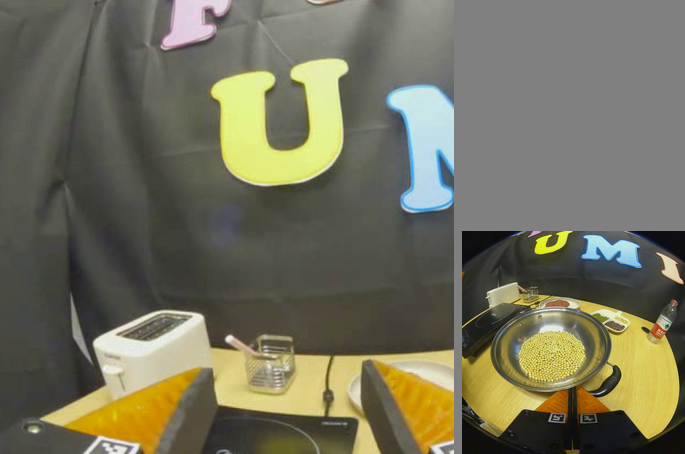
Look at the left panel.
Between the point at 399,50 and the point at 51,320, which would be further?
the point at 51,320

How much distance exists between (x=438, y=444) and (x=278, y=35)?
3.216ft

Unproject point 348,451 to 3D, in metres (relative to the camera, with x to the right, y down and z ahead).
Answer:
(0.137, 0.339, 0.348)

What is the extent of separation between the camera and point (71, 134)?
1055mm

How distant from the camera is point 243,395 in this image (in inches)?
25.15

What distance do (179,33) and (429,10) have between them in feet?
2.427

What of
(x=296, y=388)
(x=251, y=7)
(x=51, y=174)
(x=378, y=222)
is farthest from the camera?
(x=51, y=174)

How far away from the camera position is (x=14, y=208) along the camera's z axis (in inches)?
33.97

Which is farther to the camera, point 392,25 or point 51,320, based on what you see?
point 51,320

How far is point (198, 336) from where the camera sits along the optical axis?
26.77 inches

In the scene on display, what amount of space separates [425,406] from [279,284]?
2.420 feet

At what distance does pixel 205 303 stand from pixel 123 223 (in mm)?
344

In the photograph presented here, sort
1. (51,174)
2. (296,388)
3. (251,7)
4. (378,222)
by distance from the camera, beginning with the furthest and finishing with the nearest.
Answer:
(51,174) → (251,7) → (378,222) → (296,388)

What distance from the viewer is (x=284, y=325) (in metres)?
0.832

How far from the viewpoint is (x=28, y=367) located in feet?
2.614

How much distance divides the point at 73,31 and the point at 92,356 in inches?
50.92

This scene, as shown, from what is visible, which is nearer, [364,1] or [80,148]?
[364,1]

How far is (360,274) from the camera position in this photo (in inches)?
29.52

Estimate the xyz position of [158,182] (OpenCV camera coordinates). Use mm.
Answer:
(-191, -135, 938)

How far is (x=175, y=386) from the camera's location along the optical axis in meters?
0.143

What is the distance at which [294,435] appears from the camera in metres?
0.407

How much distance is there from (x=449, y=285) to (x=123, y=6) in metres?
1.479

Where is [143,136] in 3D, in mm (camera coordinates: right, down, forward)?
(-251, -289, 958)
